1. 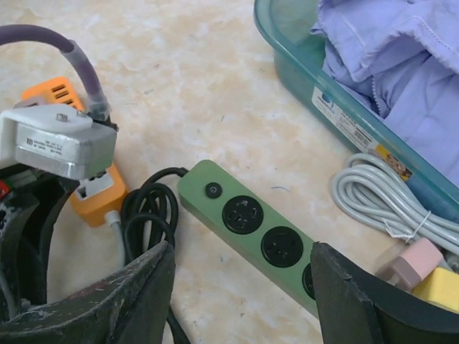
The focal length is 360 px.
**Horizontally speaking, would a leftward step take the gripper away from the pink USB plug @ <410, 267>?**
yep

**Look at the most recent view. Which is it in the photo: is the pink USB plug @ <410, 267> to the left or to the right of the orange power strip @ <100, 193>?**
right

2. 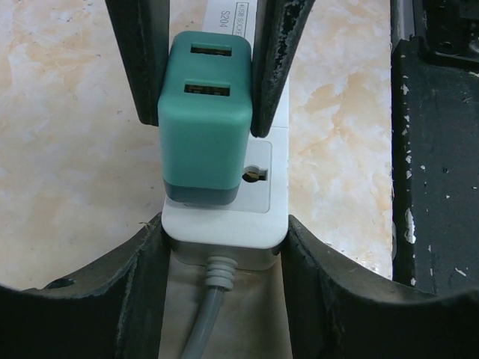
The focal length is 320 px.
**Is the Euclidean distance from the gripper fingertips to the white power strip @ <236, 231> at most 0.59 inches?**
nope

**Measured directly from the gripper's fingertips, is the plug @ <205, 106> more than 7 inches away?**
nope

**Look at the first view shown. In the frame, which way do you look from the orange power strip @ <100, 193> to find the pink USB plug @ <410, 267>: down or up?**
down

